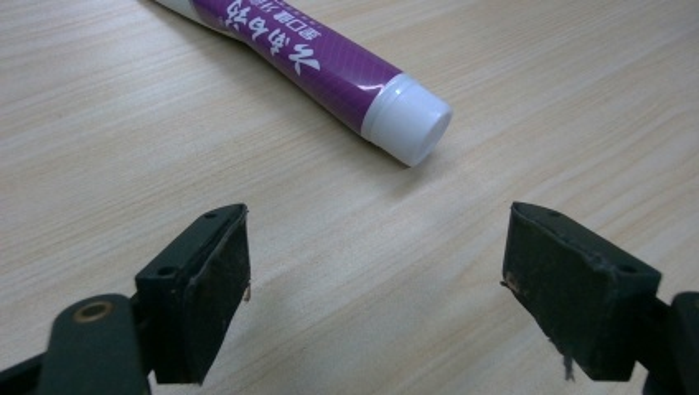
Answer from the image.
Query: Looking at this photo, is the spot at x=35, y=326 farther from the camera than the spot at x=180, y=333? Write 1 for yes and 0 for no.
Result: 1
